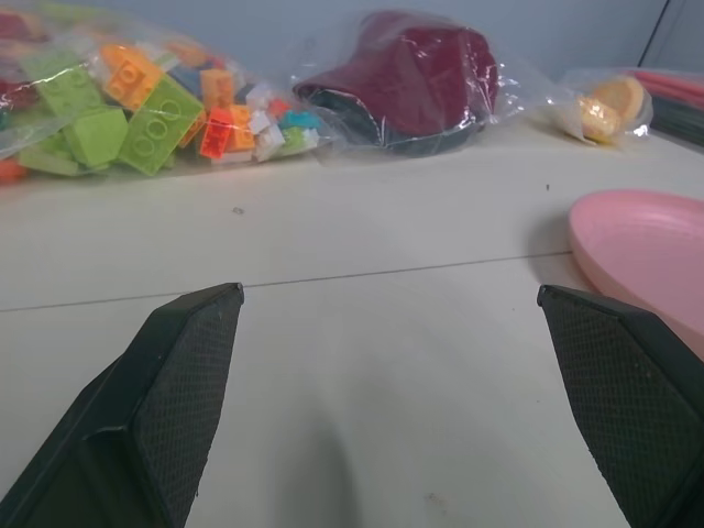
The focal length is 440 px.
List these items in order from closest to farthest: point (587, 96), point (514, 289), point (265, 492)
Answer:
point (265, 492)
point (514, 289)
point (587, 96)

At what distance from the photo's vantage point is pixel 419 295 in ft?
0.779

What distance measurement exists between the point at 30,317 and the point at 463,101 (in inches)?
15.73

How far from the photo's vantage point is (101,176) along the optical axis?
12.50 inches

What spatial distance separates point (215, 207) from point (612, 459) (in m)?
0.273

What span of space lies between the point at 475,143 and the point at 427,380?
0.351 meters

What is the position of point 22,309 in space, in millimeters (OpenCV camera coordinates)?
(-153, 20, 200)

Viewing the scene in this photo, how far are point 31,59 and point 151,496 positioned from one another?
375 millimetres

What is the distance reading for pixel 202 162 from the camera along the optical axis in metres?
0.351

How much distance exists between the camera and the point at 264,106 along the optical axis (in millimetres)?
369

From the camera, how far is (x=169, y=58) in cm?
36.1

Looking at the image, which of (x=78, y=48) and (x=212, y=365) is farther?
(x=78, y=48)

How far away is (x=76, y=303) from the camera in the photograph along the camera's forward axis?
208mm

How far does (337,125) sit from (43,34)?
0.245m

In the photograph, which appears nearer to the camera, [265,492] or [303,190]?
[265,492]

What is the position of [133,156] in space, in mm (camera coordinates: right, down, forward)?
(-162, -82, 321)

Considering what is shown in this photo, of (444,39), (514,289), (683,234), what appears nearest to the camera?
(514,289)

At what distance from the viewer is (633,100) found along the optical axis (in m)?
0.522

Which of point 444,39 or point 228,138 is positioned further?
point 444,39

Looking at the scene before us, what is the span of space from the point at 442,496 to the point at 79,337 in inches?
6.46

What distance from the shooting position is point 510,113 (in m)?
0.499

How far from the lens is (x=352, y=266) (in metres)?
0.254

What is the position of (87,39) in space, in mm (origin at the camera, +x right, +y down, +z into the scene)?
(-216, -186, 351)
